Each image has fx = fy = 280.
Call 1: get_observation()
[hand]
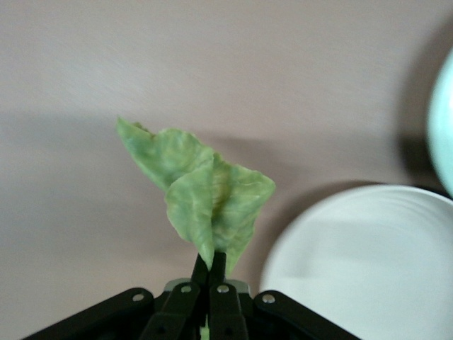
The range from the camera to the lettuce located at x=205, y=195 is 13.9 cm.
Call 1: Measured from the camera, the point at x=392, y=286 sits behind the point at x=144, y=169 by 9.8 cm.
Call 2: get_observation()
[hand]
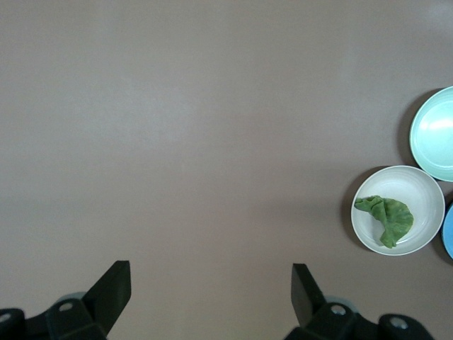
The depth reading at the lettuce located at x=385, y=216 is 57.7 cm.
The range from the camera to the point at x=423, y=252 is 61.6 cm.
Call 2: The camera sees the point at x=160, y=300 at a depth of 64.5 cm.
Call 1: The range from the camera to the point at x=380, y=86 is 22.1 cm.
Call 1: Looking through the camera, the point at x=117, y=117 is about 24.4 cm away.
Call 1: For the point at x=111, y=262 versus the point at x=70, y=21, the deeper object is the point at x=111, y=262.
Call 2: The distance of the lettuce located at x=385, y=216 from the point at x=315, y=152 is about 19.9 cm.
